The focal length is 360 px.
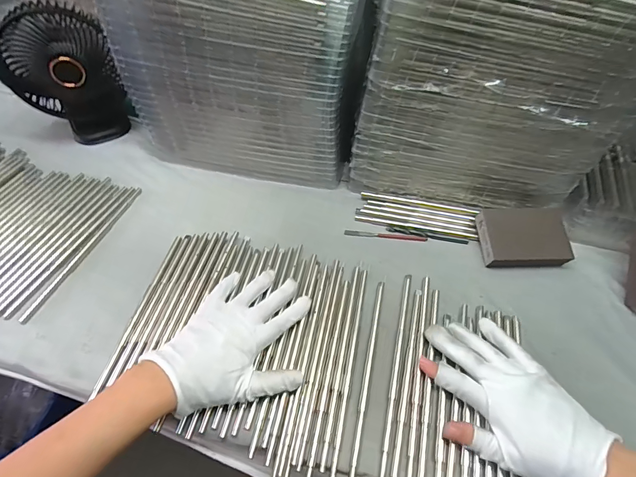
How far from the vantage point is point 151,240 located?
45.6 centimetres

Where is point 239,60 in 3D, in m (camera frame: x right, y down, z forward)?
(-0.087, -0.198, 0.397)

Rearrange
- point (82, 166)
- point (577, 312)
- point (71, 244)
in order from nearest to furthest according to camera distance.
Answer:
point (577, 312)
point (71, 244)
point (82, 166)

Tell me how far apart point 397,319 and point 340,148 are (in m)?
0.233

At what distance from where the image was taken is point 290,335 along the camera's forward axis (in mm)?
385

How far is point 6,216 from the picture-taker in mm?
476

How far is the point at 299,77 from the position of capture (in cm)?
40.2

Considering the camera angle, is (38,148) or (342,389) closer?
(342,389)

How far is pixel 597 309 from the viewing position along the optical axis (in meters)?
0.410

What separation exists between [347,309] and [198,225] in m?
0.223

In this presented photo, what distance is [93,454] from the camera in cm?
25.7

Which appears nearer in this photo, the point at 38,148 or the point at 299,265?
the point at 299,265

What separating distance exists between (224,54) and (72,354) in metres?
0.358

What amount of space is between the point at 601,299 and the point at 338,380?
0.323m

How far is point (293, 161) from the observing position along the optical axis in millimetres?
498

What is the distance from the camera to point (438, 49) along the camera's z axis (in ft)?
1.148

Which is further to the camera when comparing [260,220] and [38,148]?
[38,148]

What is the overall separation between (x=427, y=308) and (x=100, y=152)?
0.526m

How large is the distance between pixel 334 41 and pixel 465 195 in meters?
0.256

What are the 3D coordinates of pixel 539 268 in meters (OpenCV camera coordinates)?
(0.273, 0.037, 0.444)

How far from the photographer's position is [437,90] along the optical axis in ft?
1.251

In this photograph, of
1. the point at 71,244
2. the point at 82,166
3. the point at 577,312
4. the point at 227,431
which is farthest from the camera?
the point at 82,166

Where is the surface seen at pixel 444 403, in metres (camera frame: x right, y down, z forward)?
(0.122, 0.160, 0.347)
